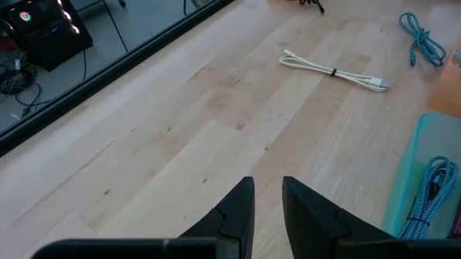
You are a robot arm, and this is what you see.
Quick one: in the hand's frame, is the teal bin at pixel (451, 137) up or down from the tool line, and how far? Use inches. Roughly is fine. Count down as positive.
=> 2
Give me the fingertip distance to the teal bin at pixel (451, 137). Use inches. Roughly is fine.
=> 12
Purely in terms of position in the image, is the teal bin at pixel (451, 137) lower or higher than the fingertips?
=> higher
